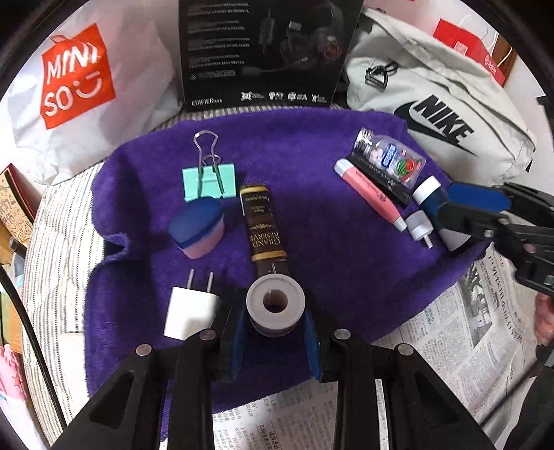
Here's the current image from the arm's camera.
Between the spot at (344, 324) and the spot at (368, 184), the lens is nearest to the spot at (344, 324).
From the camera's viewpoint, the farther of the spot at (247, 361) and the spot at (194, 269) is the spot at (194, 269).
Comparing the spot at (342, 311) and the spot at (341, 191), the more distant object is the spot at (341, 191).
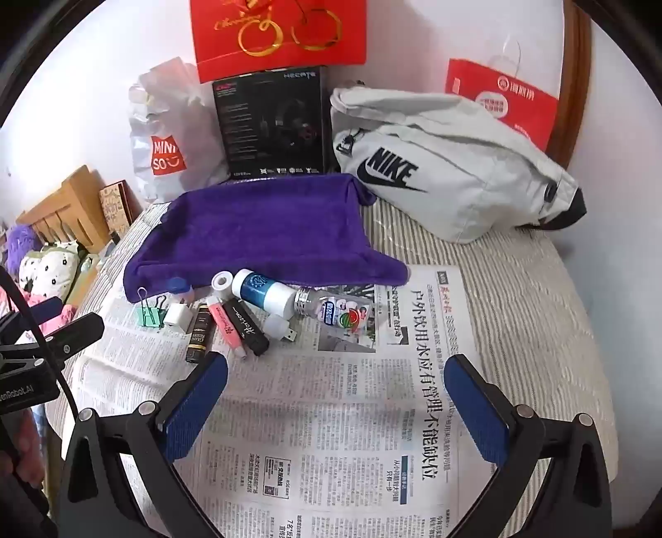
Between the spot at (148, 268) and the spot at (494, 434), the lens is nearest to the spot at (494, 434).
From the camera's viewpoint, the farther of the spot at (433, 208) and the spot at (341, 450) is the spot at (433, 208).
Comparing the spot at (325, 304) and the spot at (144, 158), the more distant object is the spot at (144, 158).
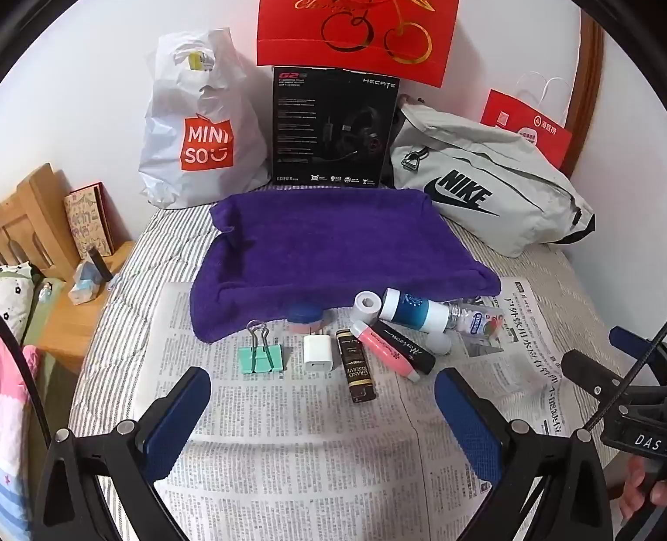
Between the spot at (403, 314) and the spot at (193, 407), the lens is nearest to the spot at (193, 407).
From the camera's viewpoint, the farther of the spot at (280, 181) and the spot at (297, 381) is the spot at (280, 181).
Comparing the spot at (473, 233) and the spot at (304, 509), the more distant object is the spot at (473, 233).
